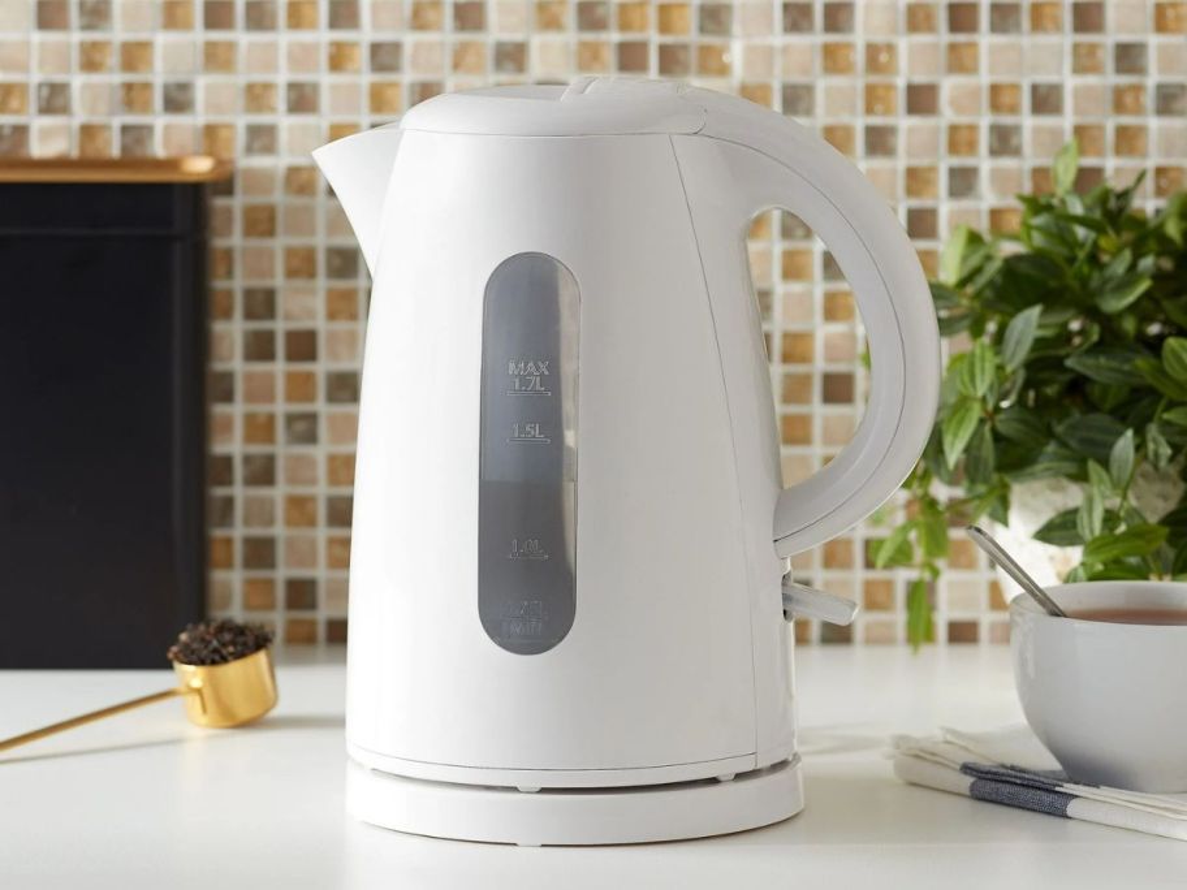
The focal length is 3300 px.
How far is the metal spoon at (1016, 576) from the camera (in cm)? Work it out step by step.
Edge pixels: (969, 525), (1061, 617)
True size across the view: about 4.4 cm
Size in pixels = sqrt((1061 - 969)^2 + (617 - 525)^2) = 130 px
Distance = focal length * true size / size in pixels = 3300 * 4.4 / 130 = 111.7 cm
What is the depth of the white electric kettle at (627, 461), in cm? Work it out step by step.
Edge pixels: (627, 76), (627, 846)
True size across the view: about 24.6 cm
Size in pixels = 846 - 76 = 770 px
Distance = focal length * true size / size in pixels = 3300 * 24.6 / 770 = 105.4 cm
